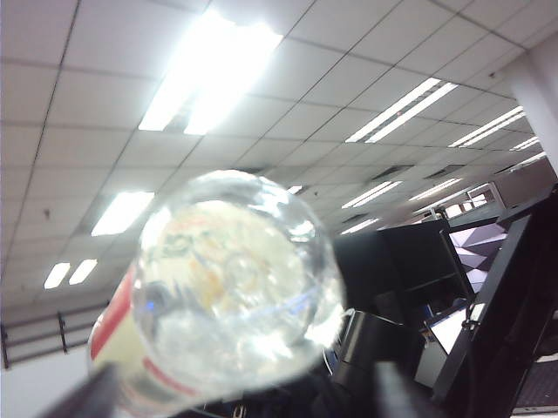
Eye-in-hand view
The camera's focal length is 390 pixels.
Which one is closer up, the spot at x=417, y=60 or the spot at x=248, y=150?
The spot at x=417, y=60.
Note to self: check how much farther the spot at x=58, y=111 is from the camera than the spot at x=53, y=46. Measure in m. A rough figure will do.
Roughly 0.4 metres.
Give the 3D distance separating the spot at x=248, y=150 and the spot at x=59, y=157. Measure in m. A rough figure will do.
Roughly 1.5 metres.
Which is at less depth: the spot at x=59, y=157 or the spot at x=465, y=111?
The spot at x=59, y=157.
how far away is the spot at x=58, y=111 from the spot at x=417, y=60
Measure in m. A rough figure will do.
Roughly 2.6 metres.
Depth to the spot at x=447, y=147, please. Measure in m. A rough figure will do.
Roughly 5.4 metres.
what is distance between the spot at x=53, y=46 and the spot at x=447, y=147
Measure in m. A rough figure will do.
Roughly 4.8 metres.
